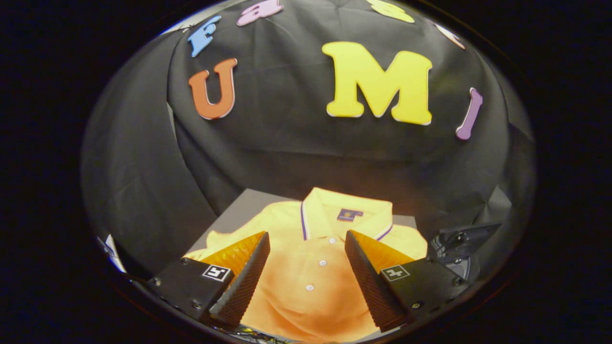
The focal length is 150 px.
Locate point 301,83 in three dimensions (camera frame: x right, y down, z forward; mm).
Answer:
(-29, -339, 419)

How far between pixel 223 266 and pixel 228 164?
0.693 metres

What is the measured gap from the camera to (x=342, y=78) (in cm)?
37.9

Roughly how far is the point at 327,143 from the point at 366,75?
30.9 centimetres

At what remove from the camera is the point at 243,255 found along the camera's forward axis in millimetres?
93

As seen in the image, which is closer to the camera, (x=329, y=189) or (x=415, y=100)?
(x=415, y=100)

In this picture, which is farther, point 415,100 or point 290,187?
point 290,187

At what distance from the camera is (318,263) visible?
164 millimetres

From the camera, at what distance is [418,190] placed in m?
0.556

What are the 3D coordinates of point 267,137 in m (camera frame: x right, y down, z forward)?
(-0.163, -0.159, 0.563)

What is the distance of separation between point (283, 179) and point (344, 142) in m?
0.319

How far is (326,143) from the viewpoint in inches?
21.12

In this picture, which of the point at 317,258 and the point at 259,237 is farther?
the point at 317,258

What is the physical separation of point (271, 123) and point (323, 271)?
53.6 centimetres

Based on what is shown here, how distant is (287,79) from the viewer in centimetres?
41.4

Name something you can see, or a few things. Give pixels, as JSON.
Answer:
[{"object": "yellow-orange polo shirt", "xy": [315, 282]}, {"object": "folded collar", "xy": [351, 204]}]

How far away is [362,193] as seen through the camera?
0.618m

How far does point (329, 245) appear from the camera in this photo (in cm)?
19.0
